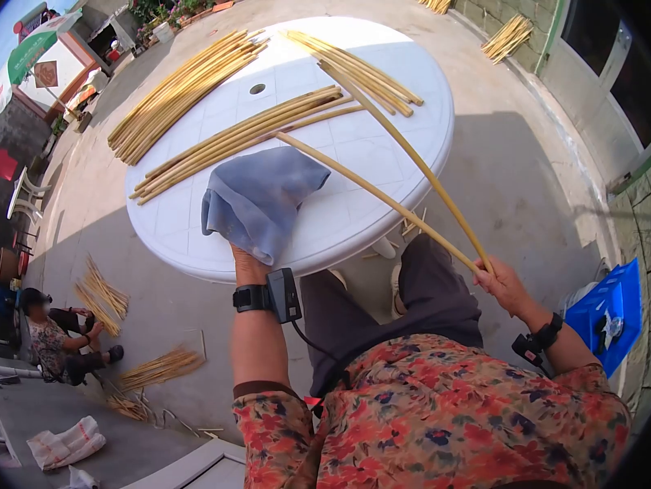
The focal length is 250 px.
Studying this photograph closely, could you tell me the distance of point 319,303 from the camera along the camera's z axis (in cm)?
60.0

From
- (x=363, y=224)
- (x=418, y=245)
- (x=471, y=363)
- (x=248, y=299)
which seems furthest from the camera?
(x=418, y=245)

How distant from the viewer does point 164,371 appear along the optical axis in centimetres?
109.3

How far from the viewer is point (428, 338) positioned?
405 millimetres

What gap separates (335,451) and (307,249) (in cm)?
28.3

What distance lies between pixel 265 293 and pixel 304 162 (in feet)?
0.641

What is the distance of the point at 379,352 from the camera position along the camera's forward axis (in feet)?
1.360

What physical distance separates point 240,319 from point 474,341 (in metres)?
0.474

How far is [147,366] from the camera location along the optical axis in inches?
43.89

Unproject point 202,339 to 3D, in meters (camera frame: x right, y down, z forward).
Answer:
(-0.627, 0.492, 1.117)

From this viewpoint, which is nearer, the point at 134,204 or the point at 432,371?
the point at 432,371

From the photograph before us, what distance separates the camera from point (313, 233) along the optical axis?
1.285 feet

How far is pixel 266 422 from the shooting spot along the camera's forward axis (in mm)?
216

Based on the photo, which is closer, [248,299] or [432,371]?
[432,371]

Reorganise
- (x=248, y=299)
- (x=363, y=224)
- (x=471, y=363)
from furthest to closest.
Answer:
(x=363, y=224)
(x=248, y=299)
(x=471, y=363)

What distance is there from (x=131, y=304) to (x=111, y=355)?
453 mm

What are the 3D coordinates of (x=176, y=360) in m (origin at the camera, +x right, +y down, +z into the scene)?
(-0.819, 0.651, 1.107)

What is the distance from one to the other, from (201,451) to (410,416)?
1046mm

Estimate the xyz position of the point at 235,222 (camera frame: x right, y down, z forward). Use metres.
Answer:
(-0.124, -0.031, 0.328)

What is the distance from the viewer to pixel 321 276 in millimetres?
631

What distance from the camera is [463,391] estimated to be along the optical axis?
200mm

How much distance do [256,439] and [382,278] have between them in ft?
2.879

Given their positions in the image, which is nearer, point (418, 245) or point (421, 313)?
point (421, 313)
